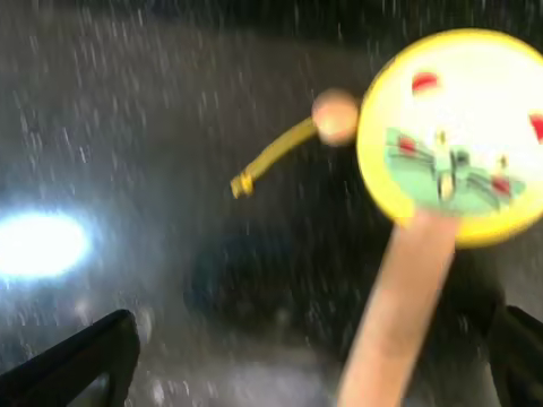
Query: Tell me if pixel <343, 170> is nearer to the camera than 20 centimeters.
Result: yes
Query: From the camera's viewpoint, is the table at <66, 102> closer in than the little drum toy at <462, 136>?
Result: no
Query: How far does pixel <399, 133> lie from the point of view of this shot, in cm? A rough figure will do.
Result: roughly 9 centimeters
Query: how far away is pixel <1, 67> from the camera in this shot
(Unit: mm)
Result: roughly 117 millimeters
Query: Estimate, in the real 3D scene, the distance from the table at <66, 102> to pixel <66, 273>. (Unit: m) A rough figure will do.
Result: roughly 0.05 meters
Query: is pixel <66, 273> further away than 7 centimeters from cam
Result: yes
